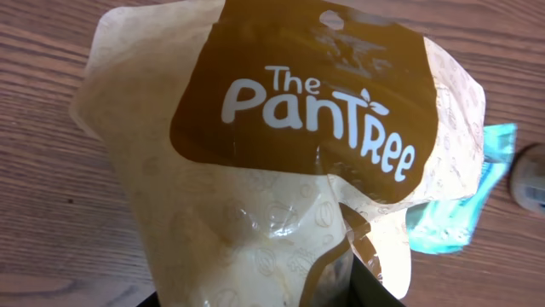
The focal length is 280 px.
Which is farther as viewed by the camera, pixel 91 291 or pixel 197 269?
pixel 91 291

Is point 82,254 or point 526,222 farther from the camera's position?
point 526,222

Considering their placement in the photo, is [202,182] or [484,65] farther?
[484,65]

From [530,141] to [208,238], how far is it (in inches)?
13.29

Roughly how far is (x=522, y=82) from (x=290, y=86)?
0.298 metres

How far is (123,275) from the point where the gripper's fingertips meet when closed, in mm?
166

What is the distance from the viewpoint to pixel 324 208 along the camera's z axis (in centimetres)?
6.7

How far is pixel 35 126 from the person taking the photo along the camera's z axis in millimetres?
179

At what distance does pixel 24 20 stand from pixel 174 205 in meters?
0.194

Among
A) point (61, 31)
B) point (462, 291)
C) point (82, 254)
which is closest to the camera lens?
point (61, 31)

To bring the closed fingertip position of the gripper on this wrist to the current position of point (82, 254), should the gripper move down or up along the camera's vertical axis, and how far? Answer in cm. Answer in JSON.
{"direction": "down", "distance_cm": 3.8}

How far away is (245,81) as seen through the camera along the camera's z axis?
0.231 feet

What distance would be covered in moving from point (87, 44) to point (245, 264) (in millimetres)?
191

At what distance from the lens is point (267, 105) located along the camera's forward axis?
0.224 ft

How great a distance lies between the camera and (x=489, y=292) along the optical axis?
28.6 centimetres

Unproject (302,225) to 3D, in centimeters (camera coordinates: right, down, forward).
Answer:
(0.7, 1.7, 6.5)

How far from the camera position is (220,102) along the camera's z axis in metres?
0.069

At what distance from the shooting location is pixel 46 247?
0.191 m

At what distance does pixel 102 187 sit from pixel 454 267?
32.2 centimetres

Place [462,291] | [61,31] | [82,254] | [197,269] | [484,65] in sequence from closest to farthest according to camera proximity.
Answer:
1. [197,269]
2. [61,31]
3. [82,254]
4. [484,65]
5. [462,291]

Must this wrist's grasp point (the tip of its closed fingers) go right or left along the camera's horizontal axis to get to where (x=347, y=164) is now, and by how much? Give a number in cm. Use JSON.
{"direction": "right", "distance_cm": 2.0}

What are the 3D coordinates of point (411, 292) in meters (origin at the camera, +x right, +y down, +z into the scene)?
(0.133, 0.133, 0.264)

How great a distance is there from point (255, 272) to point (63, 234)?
0.197 metres

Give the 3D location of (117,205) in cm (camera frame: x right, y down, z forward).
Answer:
(-11.2, 3.7, 19.7)

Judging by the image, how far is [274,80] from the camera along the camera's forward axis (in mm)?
71

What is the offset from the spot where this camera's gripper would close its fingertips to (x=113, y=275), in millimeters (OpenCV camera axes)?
(-118, 56, 108)

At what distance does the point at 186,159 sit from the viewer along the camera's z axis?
6.6cm
